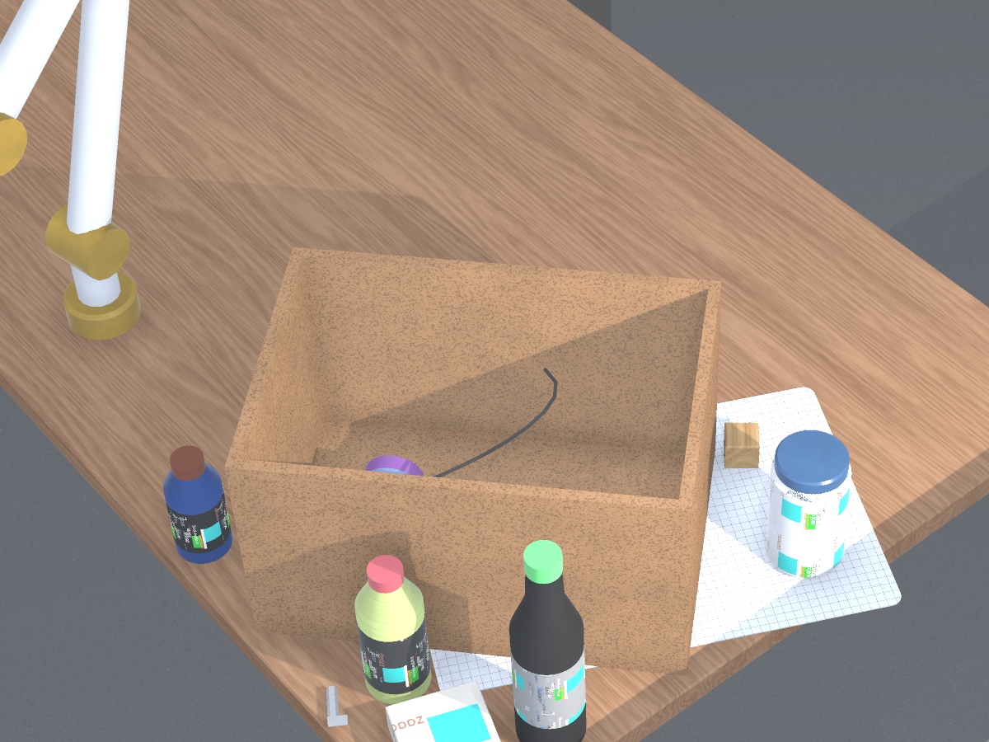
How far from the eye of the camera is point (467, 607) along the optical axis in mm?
2005

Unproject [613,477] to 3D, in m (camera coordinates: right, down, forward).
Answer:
(0.110, 0.098, 2.179)

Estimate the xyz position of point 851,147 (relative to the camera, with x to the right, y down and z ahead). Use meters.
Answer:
(0.515, -0.321, 3.402)

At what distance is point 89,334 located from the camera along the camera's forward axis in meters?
2.328

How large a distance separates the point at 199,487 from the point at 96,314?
12.34 inches

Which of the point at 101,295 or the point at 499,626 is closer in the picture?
the point at 499,626

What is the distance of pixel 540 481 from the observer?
2.180 meters

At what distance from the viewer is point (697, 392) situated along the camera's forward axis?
6.407ft

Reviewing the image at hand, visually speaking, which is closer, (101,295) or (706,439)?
(706,439)

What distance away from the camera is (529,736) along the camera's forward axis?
1967 millimetres

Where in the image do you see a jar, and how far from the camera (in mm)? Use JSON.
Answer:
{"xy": [808, 504], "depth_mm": 2013}

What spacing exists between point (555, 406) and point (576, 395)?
1.05 inches

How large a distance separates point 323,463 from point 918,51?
1656 millimetres

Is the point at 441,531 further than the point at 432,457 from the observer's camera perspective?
No

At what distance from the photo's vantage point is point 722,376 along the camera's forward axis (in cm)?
226.6

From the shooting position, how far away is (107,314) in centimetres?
231.3

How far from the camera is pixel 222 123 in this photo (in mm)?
2555

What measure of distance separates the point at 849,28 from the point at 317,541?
1.878m
